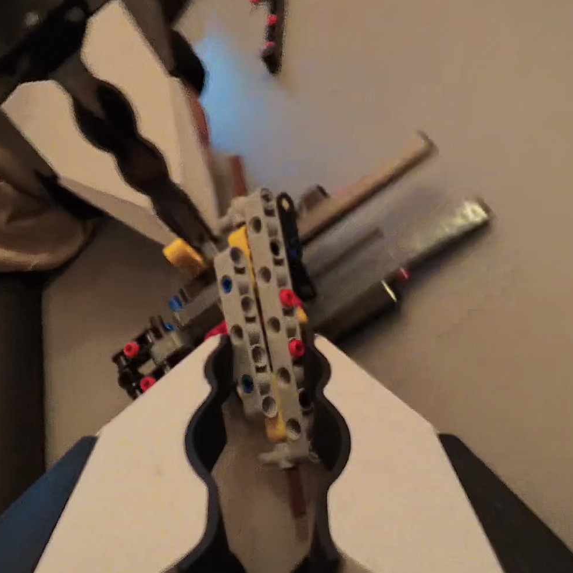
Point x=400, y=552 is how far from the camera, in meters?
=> 0.064 m
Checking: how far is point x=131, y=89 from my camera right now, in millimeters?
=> 211 mm
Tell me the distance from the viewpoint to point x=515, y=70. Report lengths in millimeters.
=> 209 mm
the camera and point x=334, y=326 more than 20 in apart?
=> nope
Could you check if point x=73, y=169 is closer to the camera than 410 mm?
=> yep
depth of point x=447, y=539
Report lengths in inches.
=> 2.6 in
